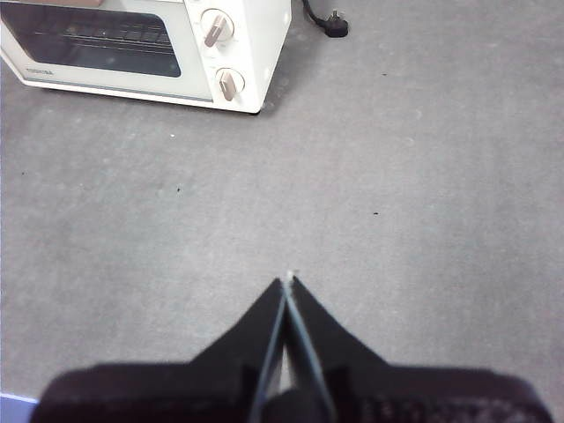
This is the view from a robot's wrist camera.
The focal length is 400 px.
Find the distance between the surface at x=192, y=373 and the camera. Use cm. 5.6 cm
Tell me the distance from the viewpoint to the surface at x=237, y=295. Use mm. 427 mm
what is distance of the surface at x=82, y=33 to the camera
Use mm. 496 mm
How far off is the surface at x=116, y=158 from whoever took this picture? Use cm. 53.3 cm
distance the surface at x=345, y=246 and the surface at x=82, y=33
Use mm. 417 mm
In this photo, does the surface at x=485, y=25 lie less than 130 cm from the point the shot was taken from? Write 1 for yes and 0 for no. 1
